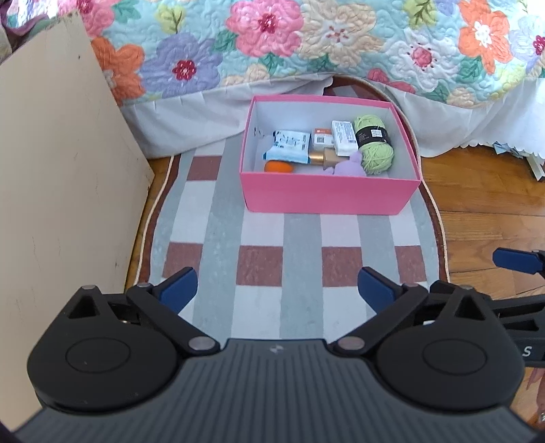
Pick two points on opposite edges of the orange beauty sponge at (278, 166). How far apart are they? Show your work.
True span ~ 5.3 cm
Opposite edges: (264, 165), (293, 167)
Apparent span = sqrt((293 - 264)**2 + (167 - 165)**2) = 29 px
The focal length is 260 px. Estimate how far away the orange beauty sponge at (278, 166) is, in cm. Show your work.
Distance = focal length * true span / apparent span = 260 * 5.3 / 29 = 47.5 cm
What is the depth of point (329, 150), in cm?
48.2
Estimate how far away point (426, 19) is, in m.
0.271
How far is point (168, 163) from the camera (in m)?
0.528
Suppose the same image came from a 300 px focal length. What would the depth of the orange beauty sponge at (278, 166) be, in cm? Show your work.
Distance = focal length * true span / apparent span = 300 * 5.3 / 29 = 54.8 cm
